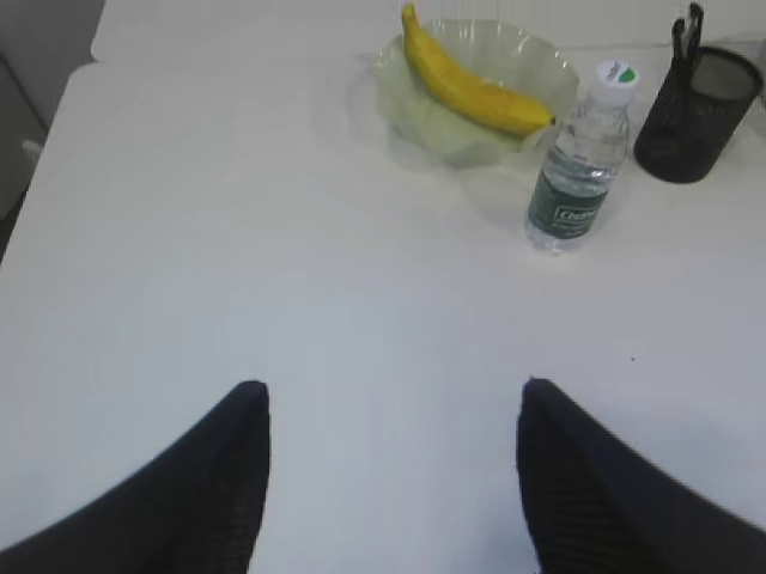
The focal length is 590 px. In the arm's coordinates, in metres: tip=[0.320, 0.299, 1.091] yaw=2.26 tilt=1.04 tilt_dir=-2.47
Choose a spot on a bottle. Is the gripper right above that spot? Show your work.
Bottle: at (581, 173)
Spot straight below the gripper: below the picture
Offset right in the picture ≈ 0.159 m
Offset up in the picture ≈ 0.303 m
Picture right, in the arm's axes = (cos(yaw), sin(yaw)) = (cos(2.26), sin(2.26)) = (-0.636, 0.772)
Picture up, in the arm's axes = (-sin(yaw), cos(yaw)) = (-0.772, -0.636)
Move = offset right · picture right + offset up · picture up = 0.159 · (-0.636, 0.772) + 0.303 · (-0.772, -0.636) = (-0.335, -0.070) m
New position = tip + move = (0.320, 0.299) + (-0.335, -0.070) = (-0.015, 0.229) m
Length of the move = √((-0.335)² + (-0.070)²) = 0.342 m
Lined up (within 0.02 m)? 0.342 ≥ 0.02, so no
